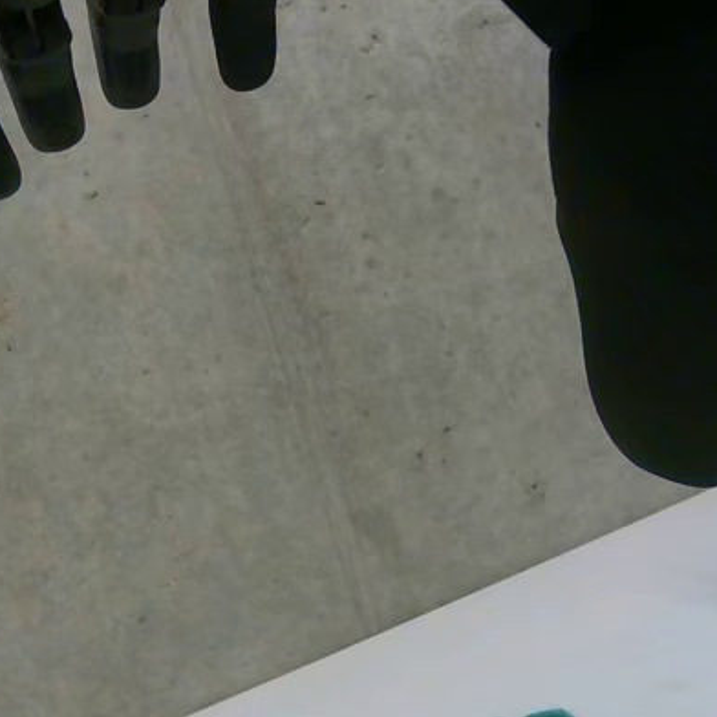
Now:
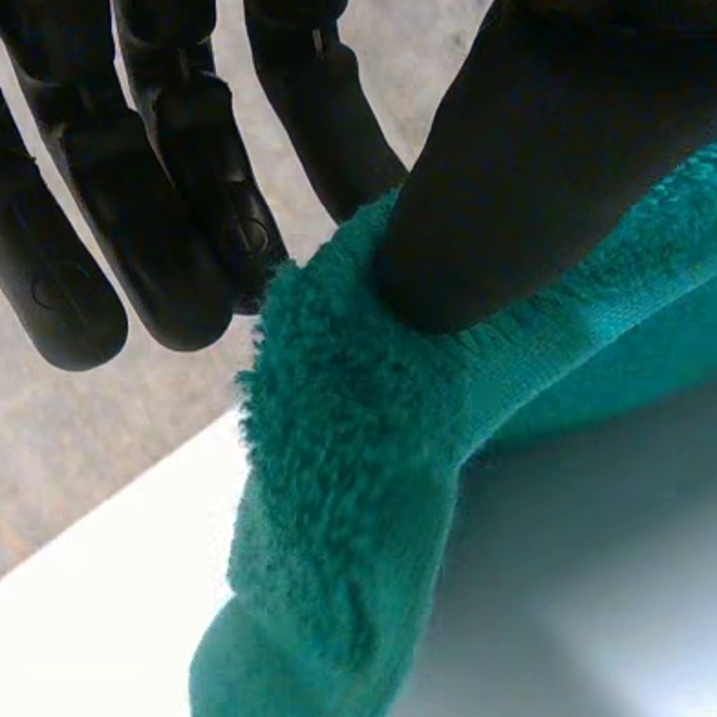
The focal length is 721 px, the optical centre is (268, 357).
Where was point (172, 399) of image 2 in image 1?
[75, 716]
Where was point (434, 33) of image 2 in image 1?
[402, 447]
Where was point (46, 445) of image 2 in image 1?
out of view
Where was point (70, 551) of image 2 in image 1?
out of view
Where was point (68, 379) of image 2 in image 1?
out of view
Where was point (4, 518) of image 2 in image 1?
out of view
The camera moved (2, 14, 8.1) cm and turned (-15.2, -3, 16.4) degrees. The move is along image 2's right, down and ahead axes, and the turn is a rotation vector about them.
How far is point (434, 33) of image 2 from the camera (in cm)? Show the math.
In image 1: (402, 447)
Lens distortion: small
Corrected for the turn = (402, 447) rotated by (15.2, 3, -16.4) degrees = (435, 209)
Disparity in y = 209 - 33 = 176 px
Pixels from centre = 209 - 357 = -148 px
Depth = (focal length * move down - pixels from centre * move ahead) / disparity = (721 * 14 - (-148) * 8.1) / 176 = (10094 - (-1198.8)) / 176 = 11292.8 / 176 = 64.2 cm
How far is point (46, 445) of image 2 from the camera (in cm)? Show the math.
In image 1: out of view, so can't triangulate
Depth ~ 62.7 cm
